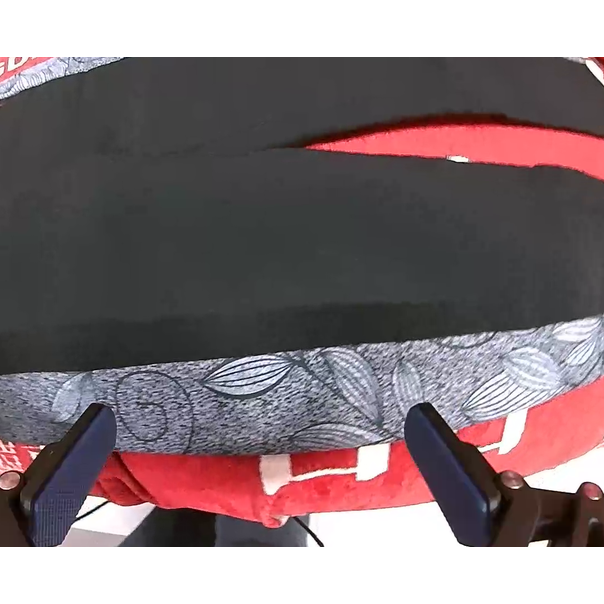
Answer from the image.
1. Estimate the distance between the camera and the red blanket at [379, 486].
17.8 cm.
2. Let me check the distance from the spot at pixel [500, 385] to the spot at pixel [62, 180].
30.0 cm.
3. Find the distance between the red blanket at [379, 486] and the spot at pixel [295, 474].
5.3 cm.
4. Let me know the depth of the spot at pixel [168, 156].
17.4 cm.
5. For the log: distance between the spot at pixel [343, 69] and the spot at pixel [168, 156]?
12.9 cm.
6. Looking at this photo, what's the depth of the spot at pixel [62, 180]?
16.9 cm.
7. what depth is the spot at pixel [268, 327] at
16.5 cm.
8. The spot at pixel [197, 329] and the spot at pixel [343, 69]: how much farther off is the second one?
2.9 cm.
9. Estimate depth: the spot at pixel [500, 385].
17.9 cm.
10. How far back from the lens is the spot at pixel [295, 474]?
16.9 cm.
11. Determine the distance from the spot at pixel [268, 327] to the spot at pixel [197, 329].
3.4 cm.
